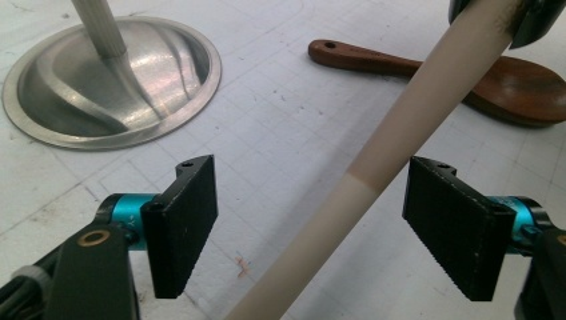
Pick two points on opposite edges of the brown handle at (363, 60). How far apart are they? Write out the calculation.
Physical size: about 1.7 cm
Edge pixels: (361, 70), (366, 49)
Size in pixels = sqrt((366 - 361)^2 + (70 - 49)^2) = 22 px
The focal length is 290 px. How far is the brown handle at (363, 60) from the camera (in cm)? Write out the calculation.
Distance = focal length * physical size / size in pixels = 290 * 1.7 / 22 = 22.4 cm
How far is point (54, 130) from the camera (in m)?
0.182
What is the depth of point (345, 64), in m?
0.238
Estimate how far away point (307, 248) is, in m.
0.091
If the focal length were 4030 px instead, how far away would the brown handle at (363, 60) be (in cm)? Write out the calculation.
Distance = focal length * physical size / size in pixels = 4030 * 1.7 / 22 = 311.4 cm
